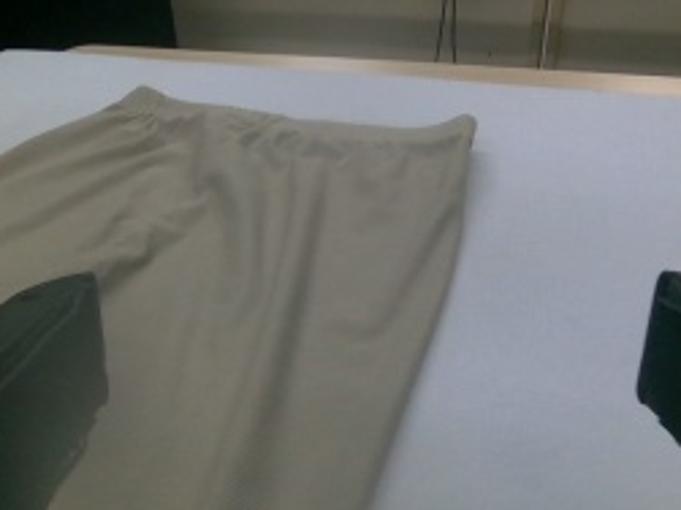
Input: Note to self: check how much farther point (386,12) is from the camera than the trousers located at (261,245). Measure in cm. No need to be exact. Format: JSON
Output: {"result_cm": 124}
Input: camera to point (511,58) distance pls
Measure in cm. No need to be exact. Format: JSON
Output: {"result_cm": 150}
Input: Which one's nearer, point (392,451) or point (408,139)? Format: JSON
Output: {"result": "point (392,451)"}
Input: Estimate the camera's range to point (611,150). Measure in cm. No need to be exact. Format: JSON
Output: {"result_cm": 34}
Input: Tell me whether point (462,136) is closer to the camera than point (90,31). Format: JSON
Output: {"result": true}
Input: How far off is point (386,12) from the trousers located at (261,245)? Measure in cm. No need to be exact. Format: JSON
Output: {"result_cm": 140}
